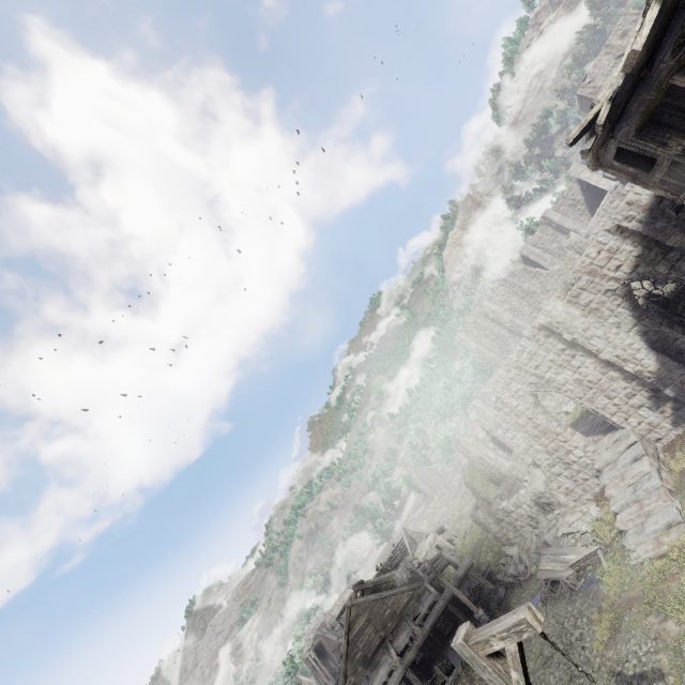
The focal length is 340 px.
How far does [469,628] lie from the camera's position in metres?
4.60

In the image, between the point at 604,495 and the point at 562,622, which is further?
the point at 604,495

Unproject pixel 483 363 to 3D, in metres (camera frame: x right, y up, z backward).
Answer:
(31.98, -4.74, -77.81)

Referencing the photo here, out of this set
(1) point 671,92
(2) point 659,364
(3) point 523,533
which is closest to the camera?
(1) point 671,92

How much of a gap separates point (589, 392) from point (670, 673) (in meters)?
10.3

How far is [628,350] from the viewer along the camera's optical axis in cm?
1476

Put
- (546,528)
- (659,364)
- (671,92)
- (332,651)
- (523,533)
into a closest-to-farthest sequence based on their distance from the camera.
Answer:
(671,92)
(659,364)
(546,528)
(523,533)
(332,651)

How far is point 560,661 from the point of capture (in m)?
13.0

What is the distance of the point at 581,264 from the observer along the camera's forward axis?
49.3 feet

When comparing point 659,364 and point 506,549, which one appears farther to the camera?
point 506,549

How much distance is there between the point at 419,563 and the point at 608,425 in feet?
111

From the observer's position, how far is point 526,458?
1103 inches

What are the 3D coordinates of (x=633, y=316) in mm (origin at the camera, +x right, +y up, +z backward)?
(12342, 1114, -14547)

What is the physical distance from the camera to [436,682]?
20.3 meters

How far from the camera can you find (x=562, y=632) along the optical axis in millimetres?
13977

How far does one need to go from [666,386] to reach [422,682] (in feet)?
65.9

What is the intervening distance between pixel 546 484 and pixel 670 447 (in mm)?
6106

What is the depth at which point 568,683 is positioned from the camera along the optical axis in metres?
11.9

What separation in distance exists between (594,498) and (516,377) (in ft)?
24.5

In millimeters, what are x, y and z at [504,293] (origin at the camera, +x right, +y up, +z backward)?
(17236, 5177, -36406)

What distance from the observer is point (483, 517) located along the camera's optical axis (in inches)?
894

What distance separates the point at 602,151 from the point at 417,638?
25513mm

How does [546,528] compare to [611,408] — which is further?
[546,528]
